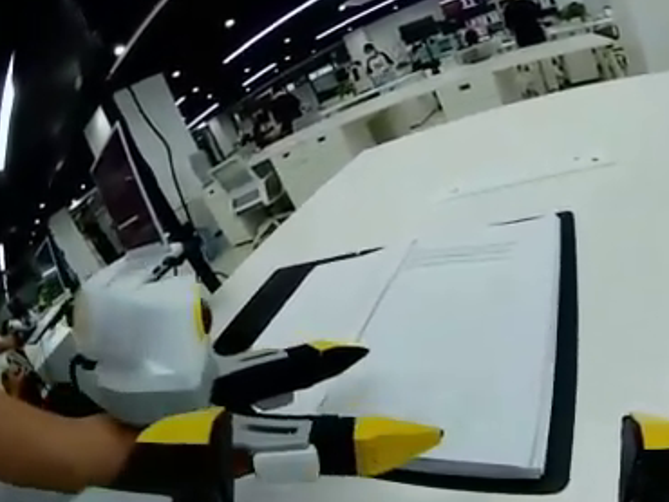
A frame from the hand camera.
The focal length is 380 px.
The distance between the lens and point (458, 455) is 19.9 cm.
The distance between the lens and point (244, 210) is 349.0 cm.
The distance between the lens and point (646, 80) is 65.4 cm.
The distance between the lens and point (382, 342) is 34.1 cm.
